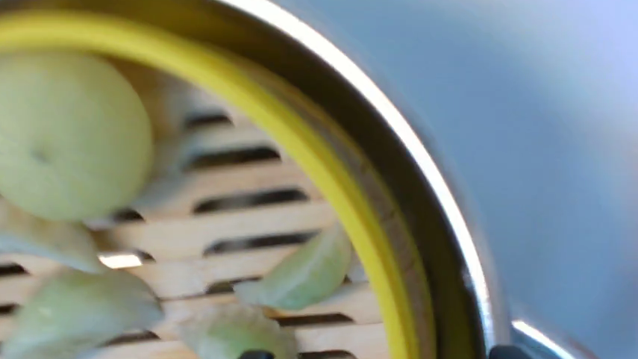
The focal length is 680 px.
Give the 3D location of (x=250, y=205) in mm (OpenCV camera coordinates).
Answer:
(-22, 9, 222)

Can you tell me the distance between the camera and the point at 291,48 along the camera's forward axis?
0.181 meters

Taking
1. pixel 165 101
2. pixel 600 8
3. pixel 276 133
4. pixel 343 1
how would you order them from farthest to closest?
pixel 343 1 → pixel 600 8 → pixel 165 101 → pixel 276 133

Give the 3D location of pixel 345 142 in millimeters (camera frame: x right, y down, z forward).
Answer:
(7, -10, 183)

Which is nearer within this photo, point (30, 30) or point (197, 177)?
point (30, 30)

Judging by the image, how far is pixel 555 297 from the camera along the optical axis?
0.792 feet

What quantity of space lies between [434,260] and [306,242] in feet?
0.151

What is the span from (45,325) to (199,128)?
82mm

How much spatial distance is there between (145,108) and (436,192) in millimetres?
94

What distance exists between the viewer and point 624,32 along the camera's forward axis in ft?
0.766

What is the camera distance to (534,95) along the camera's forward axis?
0.240 meters

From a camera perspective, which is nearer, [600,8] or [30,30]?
[30,30]

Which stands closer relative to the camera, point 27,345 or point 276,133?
point 276,133

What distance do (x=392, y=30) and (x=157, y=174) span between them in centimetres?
10.0

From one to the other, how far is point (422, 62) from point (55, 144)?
12.9 centimetres

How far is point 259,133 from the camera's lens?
21.6 cm

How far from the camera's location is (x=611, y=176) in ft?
0.773

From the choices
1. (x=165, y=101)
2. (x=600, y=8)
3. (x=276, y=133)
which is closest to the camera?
(x=276, y=133)

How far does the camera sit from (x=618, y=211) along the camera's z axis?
0.236m

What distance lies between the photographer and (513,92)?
24.2 cm

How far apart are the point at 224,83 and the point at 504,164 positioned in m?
0.122

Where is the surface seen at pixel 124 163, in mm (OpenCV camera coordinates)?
(-57, -5, 202)

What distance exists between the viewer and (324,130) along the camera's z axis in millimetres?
177
